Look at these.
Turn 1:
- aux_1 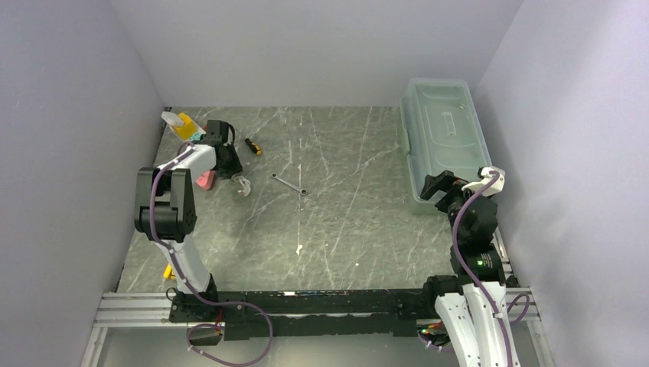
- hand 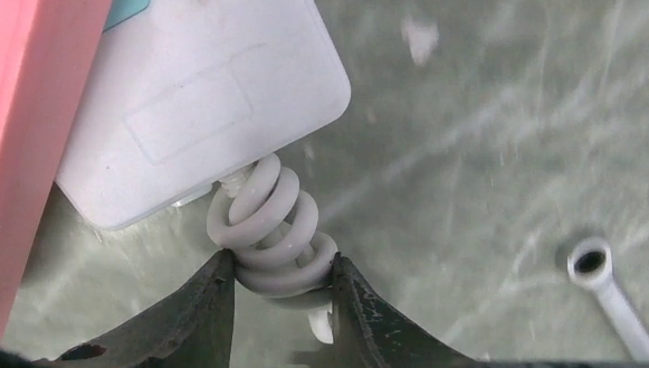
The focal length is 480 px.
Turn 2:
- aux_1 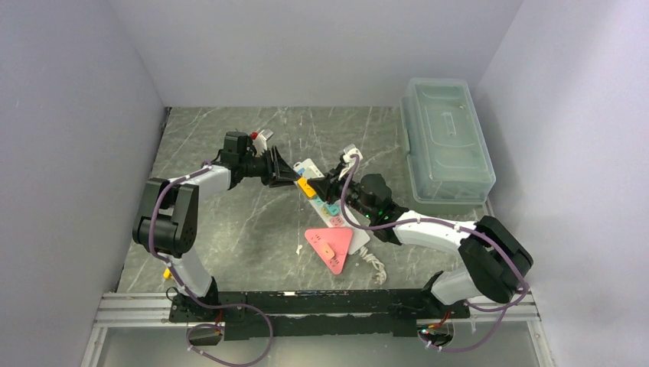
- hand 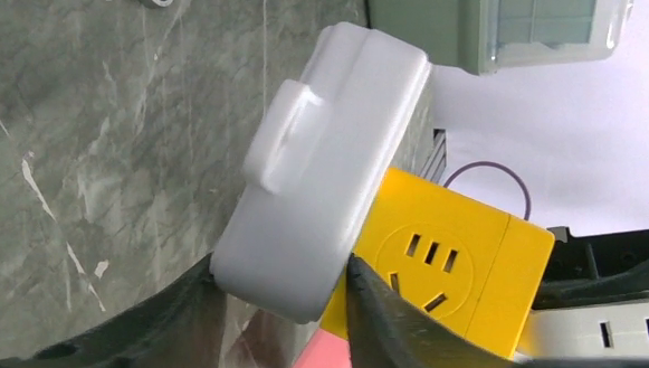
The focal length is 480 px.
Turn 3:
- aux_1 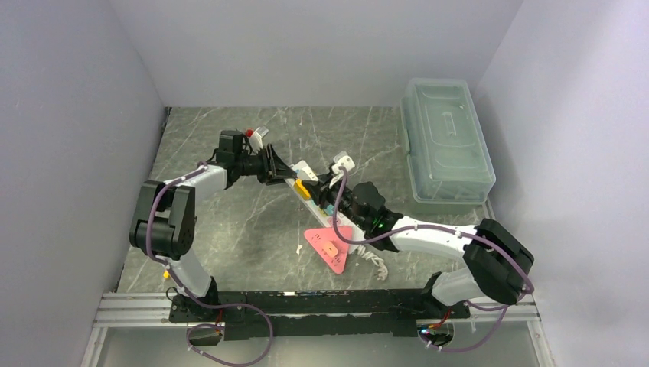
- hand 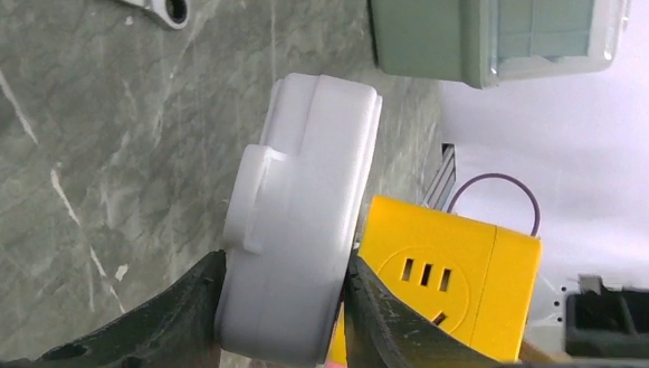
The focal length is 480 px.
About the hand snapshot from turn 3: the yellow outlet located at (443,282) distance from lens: 162mm
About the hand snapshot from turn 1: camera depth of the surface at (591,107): 170mm
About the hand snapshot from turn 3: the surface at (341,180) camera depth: 126mm
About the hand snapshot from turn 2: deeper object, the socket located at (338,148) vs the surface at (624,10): the surface at (624,10)
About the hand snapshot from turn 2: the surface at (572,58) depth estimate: 424mm
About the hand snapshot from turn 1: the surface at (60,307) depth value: 162mm
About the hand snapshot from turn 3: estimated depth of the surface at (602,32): 410mm
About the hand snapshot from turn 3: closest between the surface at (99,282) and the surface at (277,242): the surface at (277,242)
